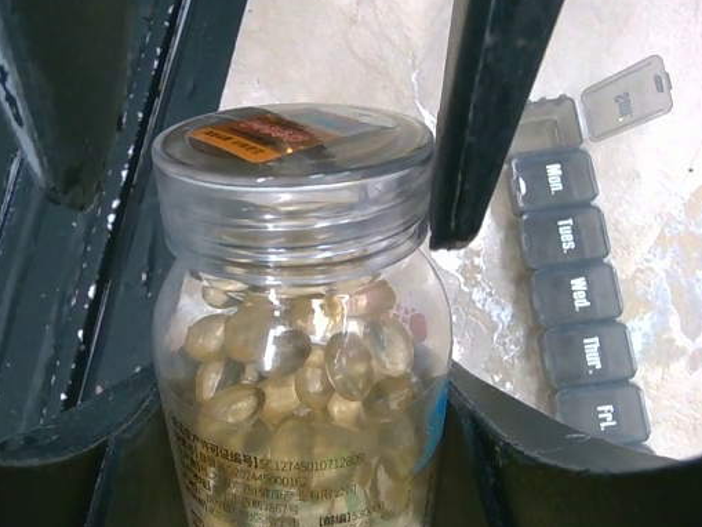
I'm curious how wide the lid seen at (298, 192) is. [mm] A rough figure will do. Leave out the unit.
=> 36
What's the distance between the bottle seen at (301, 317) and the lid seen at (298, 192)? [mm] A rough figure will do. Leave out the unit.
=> 17
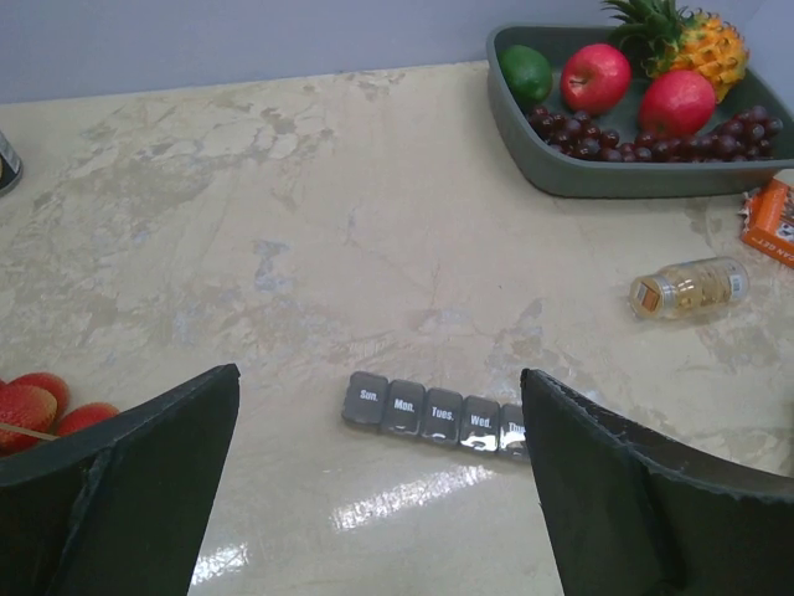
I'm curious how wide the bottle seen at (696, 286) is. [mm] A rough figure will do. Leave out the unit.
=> 45
